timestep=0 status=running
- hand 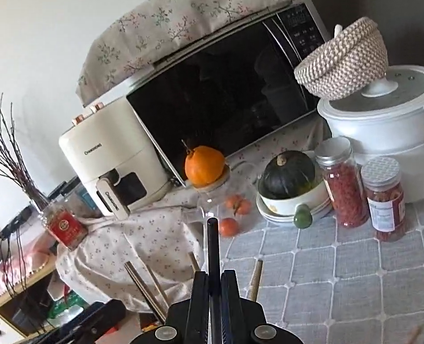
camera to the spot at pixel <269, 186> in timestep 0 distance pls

Roughly 50.3 centimetres from the viewpoint.

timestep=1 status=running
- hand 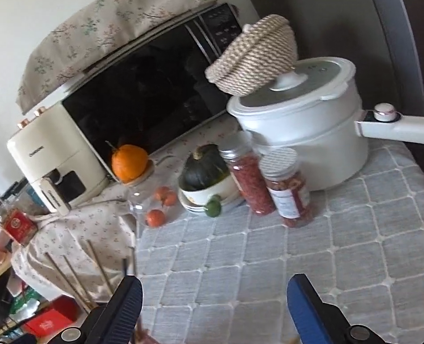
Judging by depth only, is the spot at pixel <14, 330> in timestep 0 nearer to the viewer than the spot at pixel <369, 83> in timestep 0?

no

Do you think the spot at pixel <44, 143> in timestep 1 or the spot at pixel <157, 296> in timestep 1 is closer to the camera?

Closer: the spot at pixel <157, 296> in timestep 1

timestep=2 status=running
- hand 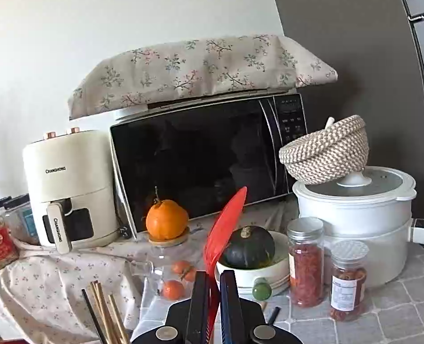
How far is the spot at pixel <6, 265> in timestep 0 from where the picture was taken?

Depth: 84.4 centimetres.

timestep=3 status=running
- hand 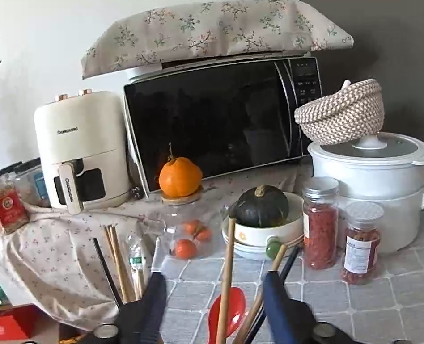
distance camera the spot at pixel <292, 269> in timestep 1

Maybe 36.4 centimetres.

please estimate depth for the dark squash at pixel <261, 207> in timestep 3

I'd estimate 47.9 centimetres.

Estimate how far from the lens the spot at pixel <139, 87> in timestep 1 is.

Around 59.3 centimetres.

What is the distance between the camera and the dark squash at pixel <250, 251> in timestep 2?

46.9 centimetres or so.

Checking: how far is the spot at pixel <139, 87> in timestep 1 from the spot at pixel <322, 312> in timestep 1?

I get 60.1 centimetres.

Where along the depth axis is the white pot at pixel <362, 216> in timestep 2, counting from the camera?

I'd estimate 36.8 centimetres.

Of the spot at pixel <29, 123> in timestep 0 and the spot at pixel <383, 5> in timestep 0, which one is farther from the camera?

The spot at pixel <29, 123> in timestep 0 is the more distant one.

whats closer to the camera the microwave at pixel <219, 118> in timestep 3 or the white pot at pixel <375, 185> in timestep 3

Should be the white pot.

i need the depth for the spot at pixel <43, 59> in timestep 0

Around 78.0 centimetres.

